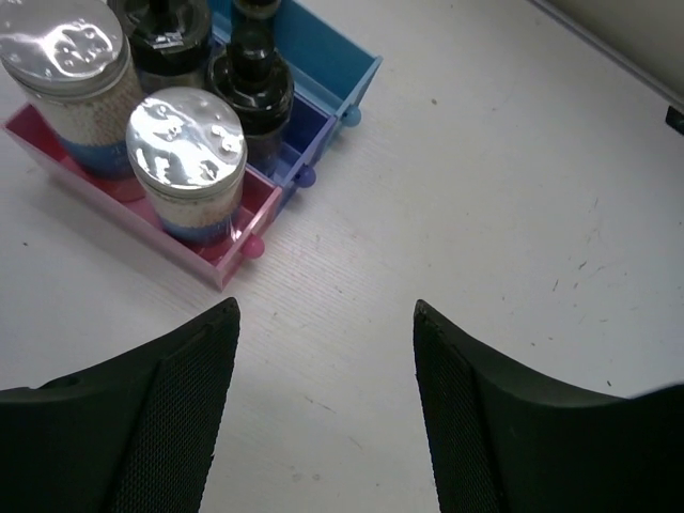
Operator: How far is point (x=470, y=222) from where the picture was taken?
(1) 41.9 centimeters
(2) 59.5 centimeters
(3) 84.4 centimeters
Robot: (1)
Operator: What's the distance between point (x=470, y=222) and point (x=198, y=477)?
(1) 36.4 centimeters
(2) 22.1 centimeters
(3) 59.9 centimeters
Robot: (1)
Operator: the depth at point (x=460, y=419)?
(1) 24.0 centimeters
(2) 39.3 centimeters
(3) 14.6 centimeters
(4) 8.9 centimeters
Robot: (4)
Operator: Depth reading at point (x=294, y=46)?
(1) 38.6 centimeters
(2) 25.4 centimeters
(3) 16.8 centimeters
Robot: (1)
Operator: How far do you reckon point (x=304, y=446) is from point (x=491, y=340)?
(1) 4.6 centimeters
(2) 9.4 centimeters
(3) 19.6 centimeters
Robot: (3)
